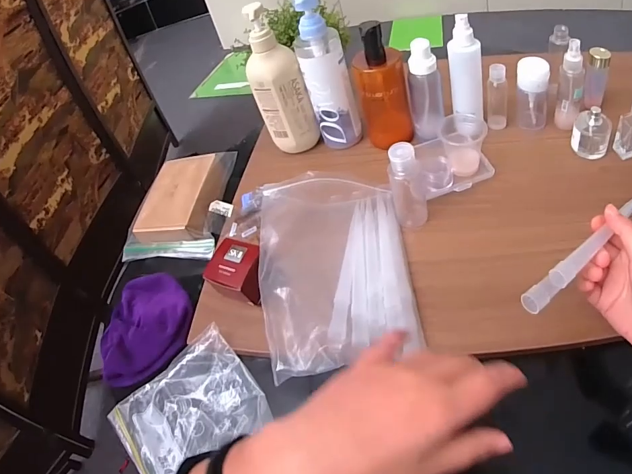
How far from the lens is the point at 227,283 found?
470 mm

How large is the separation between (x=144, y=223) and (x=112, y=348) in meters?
0.199

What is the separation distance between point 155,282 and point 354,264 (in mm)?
309

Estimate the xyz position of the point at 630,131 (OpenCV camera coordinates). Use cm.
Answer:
(41.3, -13.0, 41.7)

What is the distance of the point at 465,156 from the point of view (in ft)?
1.677

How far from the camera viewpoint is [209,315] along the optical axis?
0.517 metres

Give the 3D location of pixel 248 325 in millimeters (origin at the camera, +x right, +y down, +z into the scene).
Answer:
(-85, 109, 496)

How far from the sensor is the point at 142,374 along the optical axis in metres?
0.489

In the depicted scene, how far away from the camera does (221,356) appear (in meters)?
0.462

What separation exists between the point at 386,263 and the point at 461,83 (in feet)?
0.880

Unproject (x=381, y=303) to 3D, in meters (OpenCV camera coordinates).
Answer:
(0.067, 0.070, 0.425)

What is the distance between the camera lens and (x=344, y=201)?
21.66 inches

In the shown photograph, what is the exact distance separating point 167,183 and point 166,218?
76 mm

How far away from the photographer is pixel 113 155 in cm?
144.0

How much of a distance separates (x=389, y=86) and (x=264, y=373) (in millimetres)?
400

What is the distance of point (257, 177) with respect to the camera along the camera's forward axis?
64.1 centimetres

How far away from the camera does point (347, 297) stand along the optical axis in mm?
437
